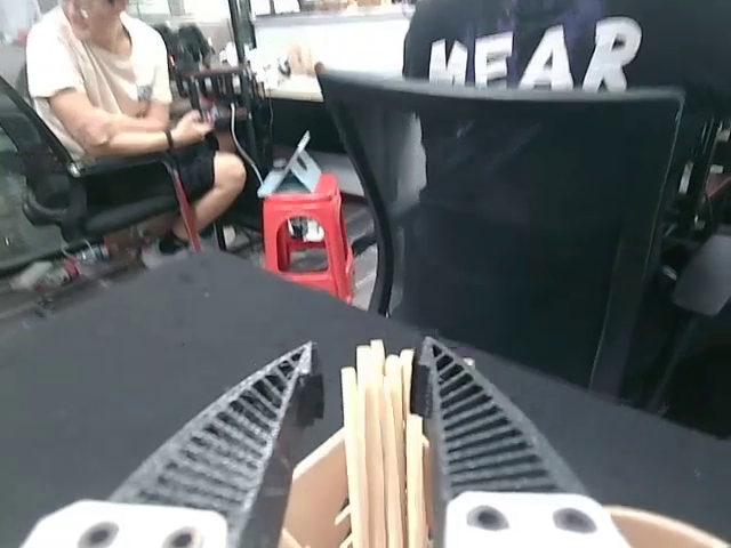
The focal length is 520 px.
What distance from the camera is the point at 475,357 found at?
445mm

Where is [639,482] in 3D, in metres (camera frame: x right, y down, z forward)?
(0.181, 0.139, 0.336)

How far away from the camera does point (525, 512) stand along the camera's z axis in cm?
7.4

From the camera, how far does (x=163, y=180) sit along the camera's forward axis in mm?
1517

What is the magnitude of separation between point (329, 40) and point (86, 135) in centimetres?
103.2

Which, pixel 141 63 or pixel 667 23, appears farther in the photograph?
pixel 141 63

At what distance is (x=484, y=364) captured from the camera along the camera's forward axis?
17.14 inches

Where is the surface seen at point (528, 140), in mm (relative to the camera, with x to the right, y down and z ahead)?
(172, -128, 527)

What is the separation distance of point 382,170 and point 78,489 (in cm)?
48.2

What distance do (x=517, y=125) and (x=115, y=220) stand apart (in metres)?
1.238

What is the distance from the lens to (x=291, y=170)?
1.543 meters

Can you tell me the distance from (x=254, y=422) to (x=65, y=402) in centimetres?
40.9

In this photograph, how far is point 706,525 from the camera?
301mm

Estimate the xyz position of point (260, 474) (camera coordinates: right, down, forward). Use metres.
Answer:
(-0.016, 0.035, 0.087)

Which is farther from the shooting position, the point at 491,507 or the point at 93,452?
the point at 93,452

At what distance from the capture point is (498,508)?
0.075m

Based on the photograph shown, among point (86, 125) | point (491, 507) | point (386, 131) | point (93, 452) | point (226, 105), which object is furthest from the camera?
point (226, 105)

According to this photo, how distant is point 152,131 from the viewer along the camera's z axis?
56.47 inches

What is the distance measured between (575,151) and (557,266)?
0.144 meters

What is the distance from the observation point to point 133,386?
44.3 centimetres

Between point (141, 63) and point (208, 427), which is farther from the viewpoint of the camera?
point (141, 63)

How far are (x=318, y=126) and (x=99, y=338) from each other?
1.445 meters

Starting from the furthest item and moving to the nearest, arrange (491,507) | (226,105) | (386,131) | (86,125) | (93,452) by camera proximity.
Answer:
(226,105) > (86,125) > (386,131) > (93,452) > (491,507)
